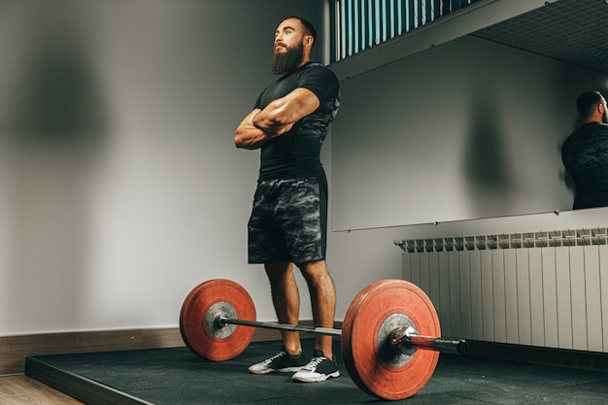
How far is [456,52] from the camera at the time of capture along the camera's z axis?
3338 mm

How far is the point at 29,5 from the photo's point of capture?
3377 millimetres

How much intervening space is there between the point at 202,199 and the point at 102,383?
1.60 metres

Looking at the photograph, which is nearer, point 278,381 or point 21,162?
point 278,381

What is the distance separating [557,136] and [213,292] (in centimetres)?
165

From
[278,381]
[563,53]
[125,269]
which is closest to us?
[278,381]

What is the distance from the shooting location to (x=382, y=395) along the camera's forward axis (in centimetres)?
194

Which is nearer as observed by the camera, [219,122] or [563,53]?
[563,53]

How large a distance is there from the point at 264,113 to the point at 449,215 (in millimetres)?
1344

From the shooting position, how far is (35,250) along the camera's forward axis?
332 centimetres

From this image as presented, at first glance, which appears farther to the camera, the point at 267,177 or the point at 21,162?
the point at 21,162

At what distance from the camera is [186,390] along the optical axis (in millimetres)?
2219

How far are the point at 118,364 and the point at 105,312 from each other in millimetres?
631

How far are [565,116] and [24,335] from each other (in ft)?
8.92

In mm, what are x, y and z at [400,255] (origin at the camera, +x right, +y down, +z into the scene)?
(530, 293, 3658)

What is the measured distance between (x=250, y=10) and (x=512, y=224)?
2.11m

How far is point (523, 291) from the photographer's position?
2.88 meters

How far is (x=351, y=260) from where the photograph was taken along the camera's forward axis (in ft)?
13.3

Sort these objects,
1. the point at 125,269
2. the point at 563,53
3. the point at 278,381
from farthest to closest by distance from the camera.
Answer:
1. the point at 125,269
2. the point at 563,53
3. the point at 278,381

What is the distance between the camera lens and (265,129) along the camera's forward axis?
2.39 m

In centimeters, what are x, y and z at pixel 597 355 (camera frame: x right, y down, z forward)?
(121, 63, 275)

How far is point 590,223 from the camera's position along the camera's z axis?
2.73 meters

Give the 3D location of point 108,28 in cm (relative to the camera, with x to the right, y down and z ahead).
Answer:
(-106, -94, 362)
